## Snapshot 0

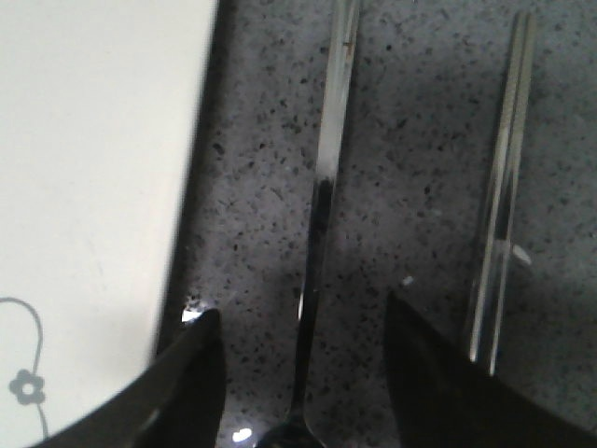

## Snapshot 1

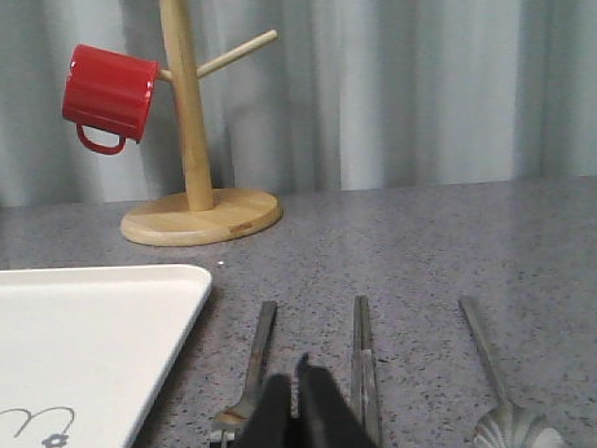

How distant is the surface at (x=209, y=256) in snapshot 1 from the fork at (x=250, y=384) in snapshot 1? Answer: 20.4 centimeters
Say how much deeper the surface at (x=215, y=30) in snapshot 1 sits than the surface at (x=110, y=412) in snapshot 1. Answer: 33.3 centimeters
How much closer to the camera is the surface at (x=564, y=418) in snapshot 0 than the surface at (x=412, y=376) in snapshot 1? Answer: 17.5 centimeters
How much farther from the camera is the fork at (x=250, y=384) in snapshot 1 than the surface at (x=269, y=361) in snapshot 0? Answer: 16.8 centimeters
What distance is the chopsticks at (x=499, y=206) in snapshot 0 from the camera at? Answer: 15.1 centimeters
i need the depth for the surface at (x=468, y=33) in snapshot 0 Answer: 15.4 centimeters
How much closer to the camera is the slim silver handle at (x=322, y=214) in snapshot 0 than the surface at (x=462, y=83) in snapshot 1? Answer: 48.7 centimeters
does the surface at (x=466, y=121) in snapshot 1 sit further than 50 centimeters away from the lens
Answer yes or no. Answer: yes
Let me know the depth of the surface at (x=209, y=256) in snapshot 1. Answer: 50.9 centimeters
